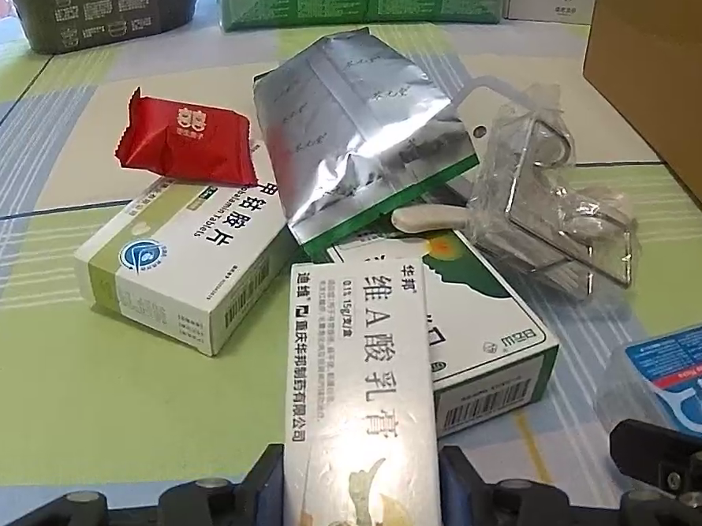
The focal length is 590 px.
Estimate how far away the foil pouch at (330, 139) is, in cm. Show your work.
True span ~ 7.7 cm
Edges: (274, 171), (433, 83)
Span in pixels = sqrt((433 - 274)**2 + (171 - 83)**2) = 182 px
Depth = focal length * true span / span in pixels = 590 * 7.7 / 182 = 25.0 cm
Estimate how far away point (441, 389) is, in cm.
17.6
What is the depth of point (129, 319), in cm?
23.2
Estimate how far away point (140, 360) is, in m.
0.22
